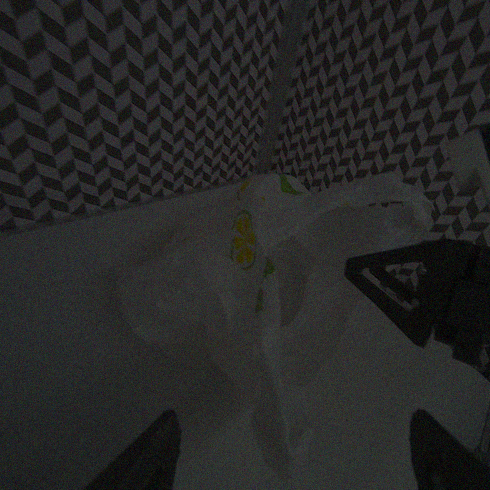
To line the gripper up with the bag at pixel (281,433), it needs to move 0.2 centimetres left.
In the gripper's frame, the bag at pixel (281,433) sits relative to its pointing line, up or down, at 11.5 centimetres down.
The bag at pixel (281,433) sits 21.1 centimetres from the camera.
